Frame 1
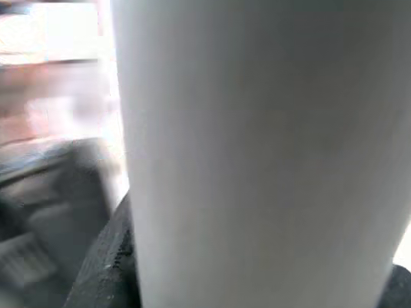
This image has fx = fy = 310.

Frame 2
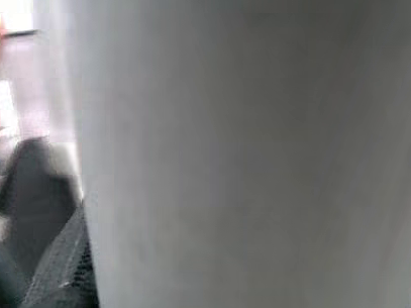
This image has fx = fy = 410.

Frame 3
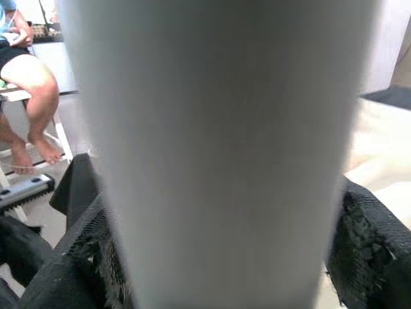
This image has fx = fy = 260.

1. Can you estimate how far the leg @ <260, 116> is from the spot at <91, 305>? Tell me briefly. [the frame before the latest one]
About 4.0 centimeters.
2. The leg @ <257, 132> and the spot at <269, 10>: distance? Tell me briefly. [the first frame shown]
Roughly 1.7 centimeters.
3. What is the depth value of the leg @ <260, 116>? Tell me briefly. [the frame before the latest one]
4.7 centimeters.
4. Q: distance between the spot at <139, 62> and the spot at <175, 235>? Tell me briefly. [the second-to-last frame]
Estimated: 2.4 centimeters.
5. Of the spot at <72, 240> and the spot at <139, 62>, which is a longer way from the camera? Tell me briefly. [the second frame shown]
The spot at <72, 240> is the more distant one.
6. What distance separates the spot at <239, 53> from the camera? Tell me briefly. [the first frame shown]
It's 4.2 centimeters away.
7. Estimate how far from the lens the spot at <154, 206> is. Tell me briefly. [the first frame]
5.8 centimeters.
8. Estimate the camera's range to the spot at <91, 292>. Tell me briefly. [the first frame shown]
It's about 6.0 centimeters away.
